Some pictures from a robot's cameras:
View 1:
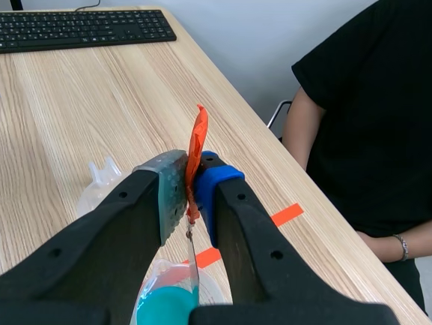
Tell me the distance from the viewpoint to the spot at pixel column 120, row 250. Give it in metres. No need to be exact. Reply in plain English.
The estimated depth of the spot at pixel column 120, row 250 from the camera is 0.08 meters.

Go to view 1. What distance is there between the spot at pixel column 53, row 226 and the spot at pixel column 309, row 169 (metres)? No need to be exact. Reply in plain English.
A straight line from the spot at pixel column 53, row 226 to the spot at pixel column 309, row 169 would be 0.56 meters long.

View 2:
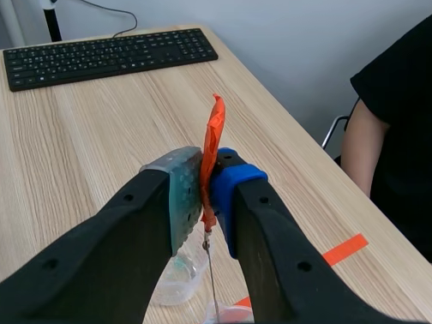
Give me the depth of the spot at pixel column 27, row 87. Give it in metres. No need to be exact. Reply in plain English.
In camera coordinates, the spot at pixel column 27, row 87 has a depth of 0.63 meters.

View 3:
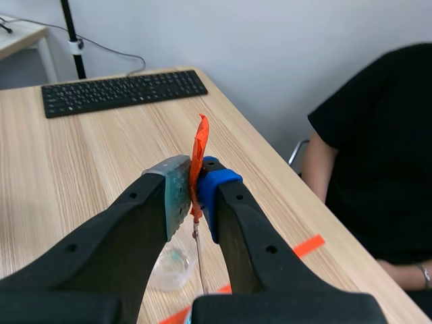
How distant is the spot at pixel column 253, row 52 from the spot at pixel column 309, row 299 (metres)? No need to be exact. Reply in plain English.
In the real scene, the spot at pixel column 309, row 299 and the spot at pixel column 253, row 52 are separated by 0.85 meters, point to point.

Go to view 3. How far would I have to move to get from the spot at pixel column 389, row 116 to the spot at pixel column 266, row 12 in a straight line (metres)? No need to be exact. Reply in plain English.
Going straight from the spot at pixel column 389, row 116 to the spot at pixel column 266, row 12 covers 0.43 meters.

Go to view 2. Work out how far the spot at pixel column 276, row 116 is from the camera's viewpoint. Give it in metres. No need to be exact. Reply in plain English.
The spot at pixel column 276, row 116 sits 0.67 meters from the camera.

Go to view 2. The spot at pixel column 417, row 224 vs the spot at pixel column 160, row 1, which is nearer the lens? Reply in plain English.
Looking at the spot at pixel column 417, row 224 and the spot at pixel column 160, row 1, what sits nearer the lens is the spot at pixel column 417, row 224.

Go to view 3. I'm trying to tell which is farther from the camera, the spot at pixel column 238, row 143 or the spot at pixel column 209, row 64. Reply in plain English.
Comparing the spot at pixel column 238, row 143 with the spot at pixel column 209, row 64, the object at greater depth is the spot at pixel column 209, row 64.

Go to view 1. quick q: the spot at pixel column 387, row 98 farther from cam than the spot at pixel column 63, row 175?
yep

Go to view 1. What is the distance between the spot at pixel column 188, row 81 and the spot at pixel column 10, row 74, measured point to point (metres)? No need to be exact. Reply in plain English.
The straight-line distance between the spot at pixel column 188, row 81 and the spot at pixel column 10, row 74 is 0.34 meters.

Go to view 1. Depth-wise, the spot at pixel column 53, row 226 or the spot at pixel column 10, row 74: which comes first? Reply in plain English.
Between the spot at pixel column 10, row 74 and the spot at pixel column 53, row 226, the nearer to the camera turns out to be the spot at pixel column 53, row 226.

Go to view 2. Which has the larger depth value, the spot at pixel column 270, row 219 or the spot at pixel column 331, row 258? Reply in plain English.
Of the spot at pixel column 270, row 219 and the spot at pixel column 331, row 258, the one farther from the camera is the spot at pixel column 331, row 258.

